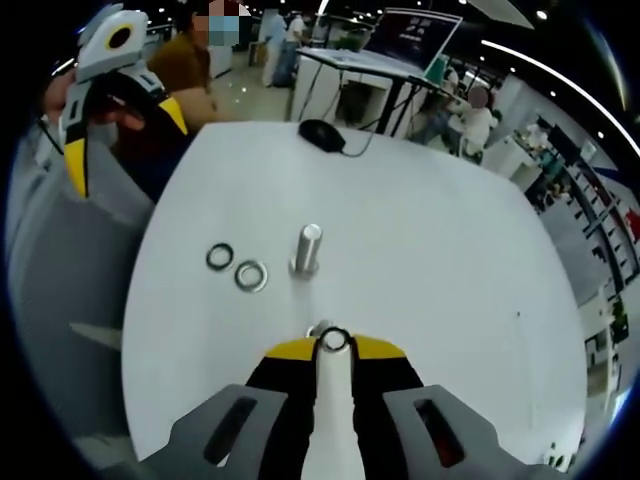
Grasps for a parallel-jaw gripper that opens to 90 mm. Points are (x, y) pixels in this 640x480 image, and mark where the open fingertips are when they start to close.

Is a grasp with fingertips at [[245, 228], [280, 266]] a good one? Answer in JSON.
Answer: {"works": false, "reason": "misses"}

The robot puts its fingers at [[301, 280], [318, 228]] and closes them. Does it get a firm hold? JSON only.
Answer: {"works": true}

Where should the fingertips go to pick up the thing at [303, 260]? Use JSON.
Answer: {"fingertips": [[277, 248], [336, 255]]}

